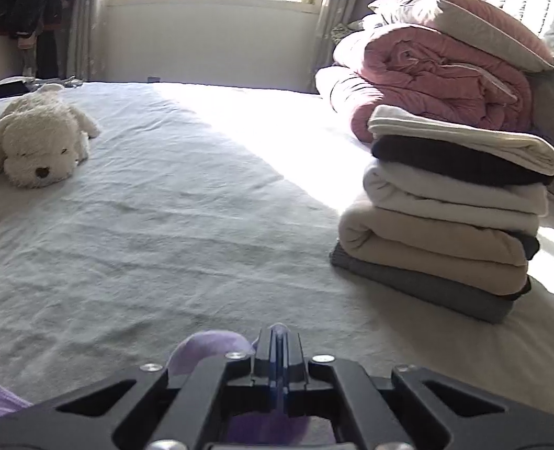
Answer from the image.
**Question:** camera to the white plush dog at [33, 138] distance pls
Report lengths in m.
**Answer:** Approx. 0.464m

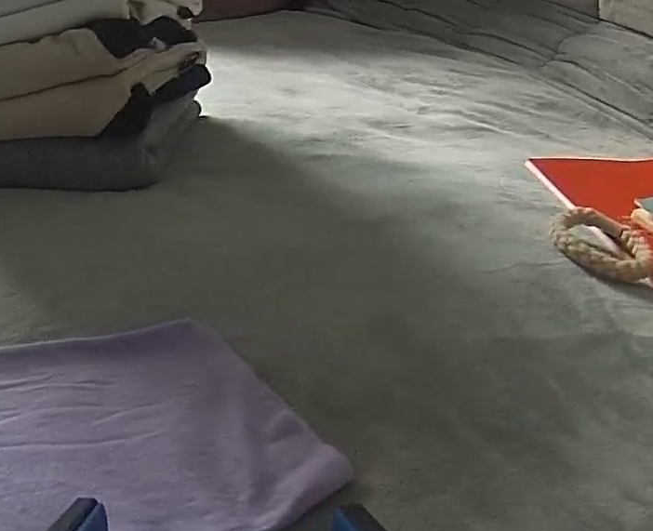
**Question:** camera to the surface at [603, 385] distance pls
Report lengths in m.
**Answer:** Approx. 0.226m

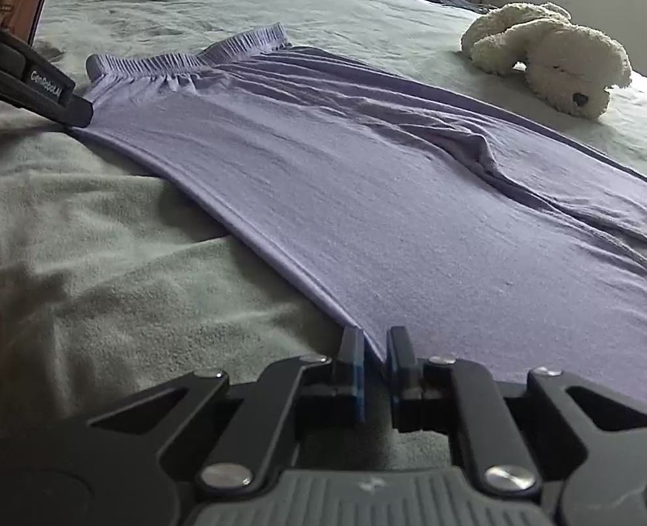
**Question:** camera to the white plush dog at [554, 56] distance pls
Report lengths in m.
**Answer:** Approx. 0.506m

